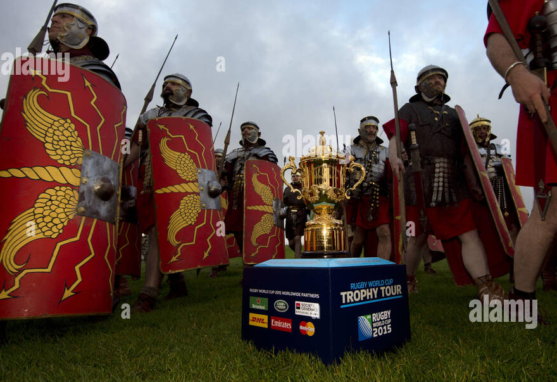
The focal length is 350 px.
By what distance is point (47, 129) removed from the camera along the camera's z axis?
225cm

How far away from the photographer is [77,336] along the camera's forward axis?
2.50 metres

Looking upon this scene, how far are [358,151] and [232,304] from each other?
3426 mm

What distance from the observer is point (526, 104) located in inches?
65.4

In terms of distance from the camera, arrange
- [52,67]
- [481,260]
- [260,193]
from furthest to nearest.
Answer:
[260,193] > [481,260] > [52,67]

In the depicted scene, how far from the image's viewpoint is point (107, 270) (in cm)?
243

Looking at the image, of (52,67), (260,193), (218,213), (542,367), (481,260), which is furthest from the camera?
(260,193)

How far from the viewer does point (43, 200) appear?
218cm

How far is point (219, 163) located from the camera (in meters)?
6.87

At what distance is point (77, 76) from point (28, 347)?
5.45ft

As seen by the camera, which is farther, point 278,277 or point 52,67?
point 52,67

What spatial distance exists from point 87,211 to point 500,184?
506 centimetres

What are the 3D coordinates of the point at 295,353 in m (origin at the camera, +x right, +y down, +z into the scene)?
(0.08, 0.71, 1.55)

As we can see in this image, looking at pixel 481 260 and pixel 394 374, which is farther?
pixel 481 260

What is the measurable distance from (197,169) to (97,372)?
2115 millimetres

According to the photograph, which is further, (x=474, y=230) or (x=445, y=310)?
(x=474, y=230)

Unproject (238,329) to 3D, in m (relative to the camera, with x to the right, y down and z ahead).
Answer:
(-0.24, 0.88, 2.31)

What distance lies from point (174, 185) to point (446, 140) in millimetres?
2711

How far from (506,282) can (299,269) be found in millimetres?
4539

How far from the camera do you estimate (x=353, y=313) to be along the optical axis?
1.51 metres

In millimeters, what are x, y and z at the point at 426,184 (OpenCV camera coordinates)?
(1493, -64, 3333)

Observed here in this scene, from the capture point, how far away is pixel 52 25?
9.25ft

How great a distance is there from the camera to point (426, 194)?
3311 mm
